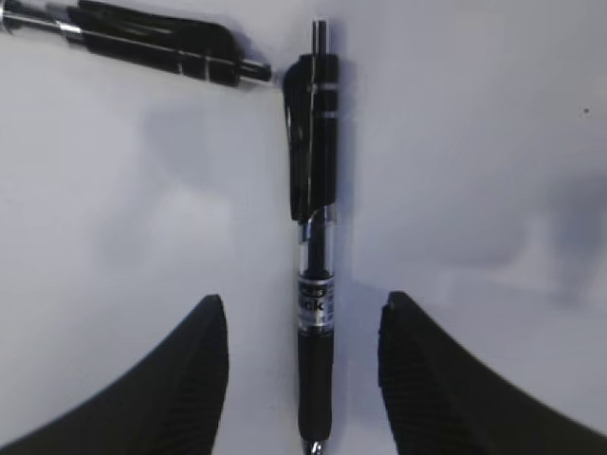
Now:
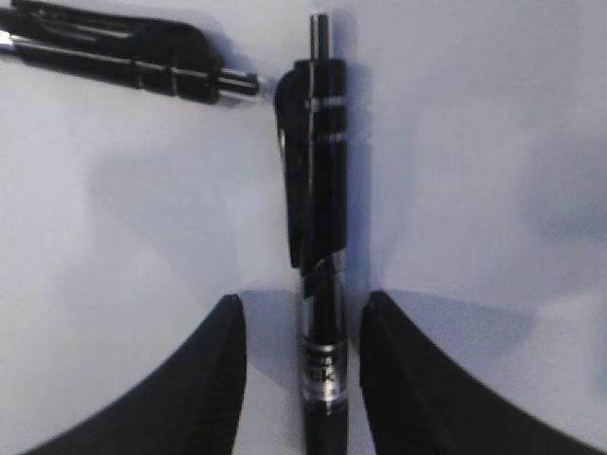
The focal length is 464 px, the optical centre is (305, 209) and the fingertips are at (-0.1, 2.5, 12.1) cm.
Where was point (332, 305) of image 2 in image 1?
[323, 247]
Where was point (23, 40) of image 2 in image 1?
[90, 30]
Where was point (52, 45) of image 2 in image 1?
[115, 36]
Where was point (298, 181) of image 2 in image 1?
[299, 149]
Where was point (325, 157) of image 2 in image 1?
[321, 130]
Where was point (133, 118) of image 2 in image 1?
[169, 97]
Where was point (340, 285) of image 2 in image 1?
[330, 232]
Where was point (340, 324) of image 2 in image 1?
[329, 264]
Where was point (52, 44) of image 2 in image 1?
[112, 35]
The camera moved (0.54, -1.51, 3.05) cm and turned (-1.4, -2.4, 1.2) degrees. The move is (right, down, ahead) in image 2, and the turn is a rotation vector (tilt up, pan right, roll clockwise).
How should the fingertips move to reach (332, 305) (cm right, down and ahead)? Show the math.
Match in image 1: (323, 247)
Lens distortion: small
Corrected for the turn = (323, 247) rotated by (1.4, 2.4, -1.2) degrees = (343, 235)
Shift in y = 235 − 305 = -70 px
Pixels from centre = 235 − 209 = 26 px
Depth = (focal length × move down − pixels from centre × move ahead) ÷ shift = (464 × (-1.51) − 26 × 3.05) ÷ (-70) = (-700.64 − 79.3) ÷ (-70) = -779.94 ÷ (-70) = 11.1 cm
Right of the camera = (x − centre x) × depth ÷ focal length = (332 − 305) × 11.1 ÷ 464 = 0.6 cm
Down from the camera = (y − centre y) × depth ÷ focal length = (305 − 209) × 11.1 ÷ 464 = 2.3 cm
Offset = (right, down, depth) − fingertips = (0.6, 2.3, 11.1) − (-0.1, 2.5, 12.1) = (0.7, -0.2, -1.0) cm
If I closed now, would that point be between the fingertips? yes
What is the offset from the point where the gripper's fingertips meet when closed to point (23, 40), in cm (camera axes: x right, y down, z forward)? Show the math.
Match in image 1: (90, 30)
Lens distortion: small
Corrected for the turn = (90, 30) rotated by (1.4, 2.4, -1.2) degrees = (108, 25)
Shift in x = 108 − 23 = 85 px
Pixels from centre = 108 − 305 = -197 px
Depth = (focal length × move right − pixels from centre × move ahead) ÷ shift = (464 × 0.54 − (-197) × 3.05) ÷ 85 = (250.56 − (-600.85)) ÷ 85 = 851.41 ÷ 85 = 10.0 cm
Right of the camera = (x − centre x) × depth ÷ focal length = (23 − 305) × 10.0 ÷ 464 = -6.1 cm
Down from the camera = (y − centre y) × depth ÷ focal length = (40 − 209) × 10.0 ÷ 464 = -3.6 cm
Offset = (right, down, depth) − fingertips = (-6.1, -3.6, 10.0) − (-0.1, 2.5, 12.1) = (-6.0, -6.1, -2.1) cm
If I closed now, would that point be between the fingertips? no
